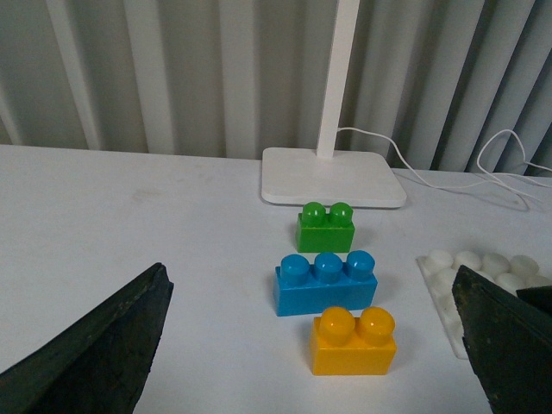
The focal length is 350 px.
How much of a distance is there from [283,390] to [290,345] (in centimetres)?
4.2

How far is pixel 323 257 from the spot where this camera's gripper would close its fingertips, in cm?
22.7

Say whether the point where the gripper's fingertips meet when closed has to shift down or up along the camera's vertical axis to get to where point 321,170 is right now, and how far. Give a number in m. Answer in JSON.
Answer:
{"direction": "up", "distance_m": 0.089}

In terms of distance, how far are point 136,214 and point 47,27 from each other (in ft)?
1.263

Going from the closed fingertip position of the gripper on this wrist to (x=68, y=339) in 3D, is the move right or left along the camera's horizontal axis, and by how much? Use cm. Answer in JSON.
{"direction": "left", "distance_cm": 5.1}

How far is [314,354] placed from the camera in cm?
28.3

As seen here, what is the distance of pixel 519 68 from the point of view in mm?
542

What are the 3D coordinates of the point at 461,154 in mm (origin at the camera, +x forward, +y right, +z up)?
(634, 346, 107)

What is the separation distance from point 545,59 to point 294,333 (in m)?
0.567

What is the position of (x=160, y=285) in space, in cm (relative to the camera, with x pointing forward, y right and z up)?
(9.1, -3.0, -1.9)

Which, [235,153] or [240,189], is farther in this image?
[235,153]

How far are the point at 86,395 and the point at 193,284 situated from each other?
1.031 ft

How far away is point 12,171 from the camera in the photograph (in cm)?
56.1

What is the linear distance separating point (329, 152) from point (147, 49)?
1.169ft

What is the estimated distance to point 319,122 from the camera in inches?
25.67

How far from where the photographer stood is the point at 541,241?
47.2 cm

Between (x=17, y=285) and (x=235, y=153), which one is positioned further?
(x=235, y=153)

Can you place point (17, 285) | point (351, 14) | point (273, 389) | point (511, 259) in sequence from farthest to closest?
1. point (351, 14)
2. point (511, 259)
3. point (17, 285)
4. point (273, 389)

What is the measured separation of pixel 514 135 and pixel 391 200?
301 millimetres

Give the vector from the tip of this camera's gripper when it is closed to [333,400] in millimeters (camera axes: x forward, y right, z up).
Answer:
(171, 36, -132)

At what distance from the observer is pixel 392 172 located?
0.631 m

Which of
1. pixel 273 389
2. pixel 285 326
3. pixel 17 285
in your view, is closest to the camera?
pixel 273 389

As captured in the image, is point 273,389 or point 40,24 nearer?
point 273,389

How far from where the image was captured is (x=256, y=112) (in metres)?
0.635

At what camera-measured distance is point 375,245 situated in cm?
44.3

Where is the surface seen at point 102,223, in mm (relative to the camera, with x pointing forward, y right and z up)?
(457, -231, -15)

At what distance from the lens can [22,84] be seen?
629 mm
